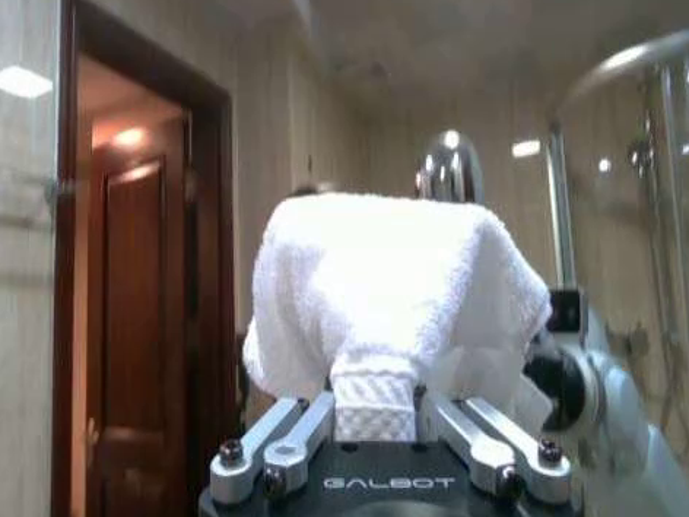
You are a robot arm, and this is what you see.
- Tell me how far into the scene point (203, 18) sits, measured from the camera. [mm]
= 2066
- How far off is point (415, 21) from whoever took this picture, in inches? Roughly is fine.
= 87
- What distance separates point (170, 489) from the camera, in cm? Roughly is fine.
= 209
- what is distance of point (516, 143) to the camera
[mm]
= 2748
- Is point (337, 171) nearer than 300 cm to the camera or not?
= yes
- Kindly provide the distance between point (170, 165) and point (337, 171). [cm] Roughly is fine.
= 87
